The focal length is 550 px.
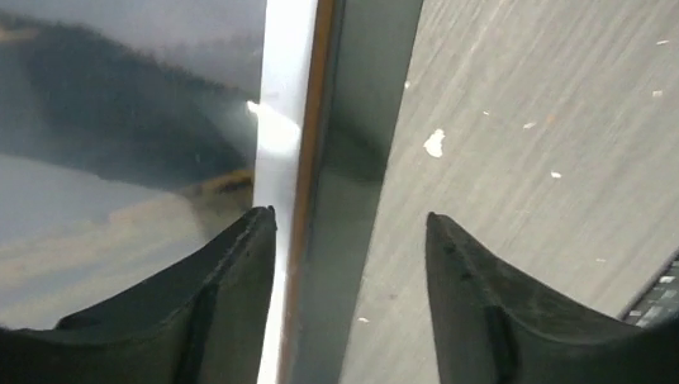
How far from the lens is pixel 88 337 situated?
0.063 metres

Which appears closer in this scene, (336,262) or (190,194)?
(190,194)

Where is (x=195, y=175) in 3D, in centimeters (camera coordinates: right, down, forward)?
(-3.7, -0.4, 14.2)

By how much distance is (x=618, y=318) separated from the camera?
312mm

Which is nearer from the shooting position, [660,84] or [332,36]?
[332,36]

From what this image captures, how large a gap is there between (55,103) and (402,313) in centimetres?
15.8

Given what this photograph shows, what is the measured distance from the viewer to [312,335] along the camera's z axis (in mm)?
210

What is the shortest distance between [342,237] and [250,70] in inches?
2.85

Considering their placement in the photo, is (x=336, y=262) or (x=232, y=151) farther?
(x=336, y=262)

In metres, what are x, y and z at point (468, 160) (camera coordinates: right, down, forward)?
(0.045, -0.011, 0.188)

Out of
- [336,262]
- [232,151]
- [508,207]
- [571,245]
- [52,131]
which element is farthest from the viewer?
[571,245]

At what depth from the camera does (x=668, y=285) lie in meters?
0.309

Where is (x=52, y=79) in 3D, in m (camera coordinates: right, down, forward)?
(-0.060, -0.024, 0.114)

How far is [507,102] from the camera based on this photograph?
0.583 feet

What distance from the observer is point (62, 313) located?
0.154m

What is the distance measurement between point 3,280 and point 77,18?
0.240ft

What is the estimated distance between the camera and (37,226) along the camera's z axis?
13.4 centimetres

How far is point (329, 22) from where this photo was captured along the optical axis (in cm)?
13.1

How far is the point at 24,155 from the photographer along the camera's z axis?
0.402 feet

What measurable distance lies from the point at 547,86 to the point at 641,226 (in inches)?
4.73

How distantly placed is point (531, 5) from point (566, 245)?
12.6cm

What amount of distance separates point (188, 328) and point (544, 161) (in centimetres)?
16.2

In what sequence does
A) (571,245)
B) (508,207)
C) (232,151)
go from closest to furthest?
(232,151), (508,207), (571,245)
